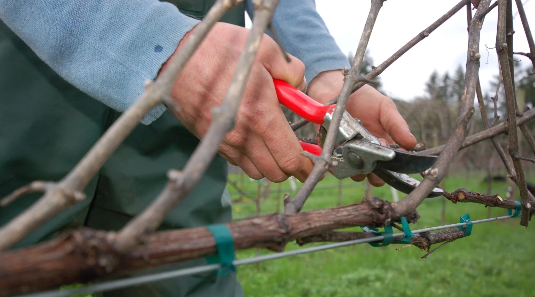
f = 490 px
Find how much deeper the spot at pixel (152, 137) is than the spot at pixel (58, 41) in this image.

roughly 13 cm

The pruning shears is how far from the camera?

roughly 34 cm

Find the depth of the spot at pixel (212, 87).

roughly 32 cm

At what distance from the camera does the spot at pixel (36, 14) appear?

roughly 30 cm

Taking depth into account, what's the distance between the pruning shears at (357, 145) and the spot at pixel (212, 87)?

roughly 11 cm

